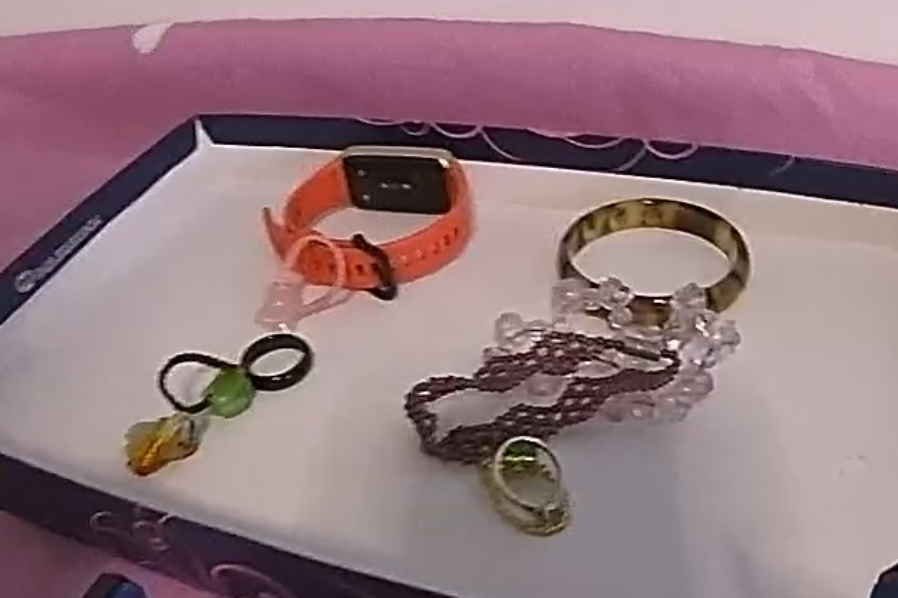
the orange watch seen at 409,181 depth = 12 in
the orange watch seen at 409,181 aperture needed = 3 in
